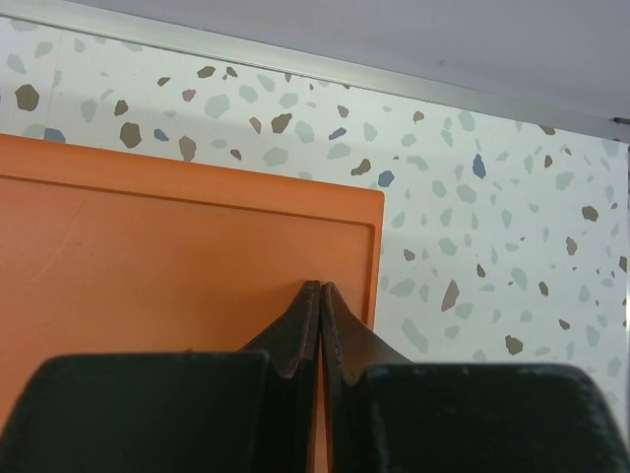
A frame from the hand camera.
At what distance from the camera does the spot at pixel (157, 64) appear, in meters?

approximately 0.288 m

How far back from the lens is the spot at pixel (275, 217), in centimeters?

approximately 15.1 cm

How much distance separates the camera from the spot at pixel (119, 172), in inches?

approximately 5.4 in

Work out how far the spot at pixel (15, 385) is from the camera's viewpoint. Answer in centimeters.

approximately 13.0 cm

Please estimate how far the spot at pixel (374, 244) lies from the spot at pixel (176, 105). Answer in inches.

approximately 8.4 in

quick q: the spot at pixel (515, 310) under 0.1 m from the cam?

no

